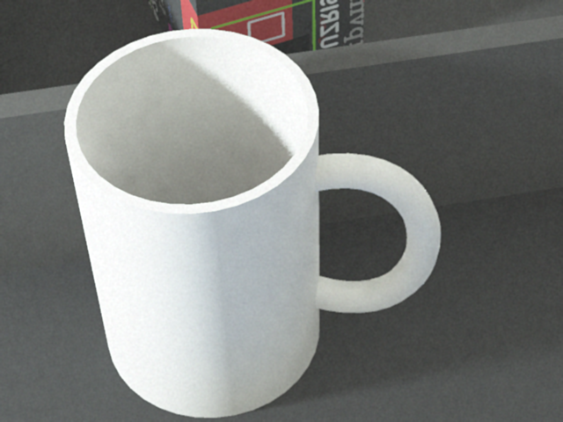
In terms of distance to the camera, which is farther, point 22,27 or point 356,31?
point 22,27

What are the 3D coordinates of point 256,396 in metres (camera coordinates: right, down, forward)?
(-0.008, 0.059, 0.444)

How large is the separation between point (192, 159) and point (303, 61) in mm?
48

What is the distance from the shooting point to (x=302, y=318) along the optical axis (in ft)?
1.423

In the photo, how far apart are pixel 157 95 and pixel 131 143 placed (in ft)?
0.061

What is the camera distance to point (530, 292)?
0.476m

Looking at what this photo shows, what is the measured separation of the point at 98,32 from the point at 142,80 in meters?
0.147

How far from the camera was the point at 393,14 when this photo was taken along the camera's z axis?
0.562 meters

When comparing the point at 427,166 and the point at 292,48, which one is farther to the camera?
the point at 292,48

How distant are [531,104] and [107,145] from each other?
0.472 ft

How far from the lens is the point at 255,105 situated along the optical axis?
16.85 inches

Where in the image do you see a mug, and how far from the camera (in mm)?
(236, 261), 388 mm

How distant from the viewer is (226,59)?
0.418m

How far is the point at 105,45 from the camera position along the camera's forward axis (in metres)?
0.554

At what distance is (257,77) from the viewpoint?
41.8 cm

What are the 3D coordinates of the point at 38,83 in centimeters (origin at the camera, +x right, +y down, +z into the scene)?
(-9.4, -4.9, 54.1)

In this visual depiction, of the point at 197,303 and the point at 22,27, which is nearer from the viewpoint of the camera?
the point at 197,303

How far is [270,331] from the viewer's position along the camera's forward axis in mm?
421
